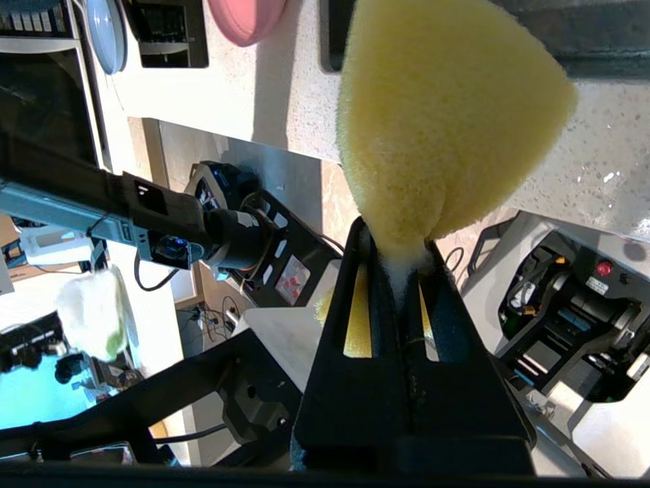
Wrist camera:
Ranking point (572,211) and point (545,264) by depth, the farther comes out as point (545,264).
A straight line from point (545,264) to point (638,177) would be 0.786m long.
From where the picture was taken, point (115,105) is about 1.162m away.
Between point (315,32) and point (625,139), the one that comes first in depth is point (625,139).
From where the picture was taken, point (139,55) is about 0.934m away.
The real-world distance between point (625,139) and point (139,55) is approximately 0.941m.
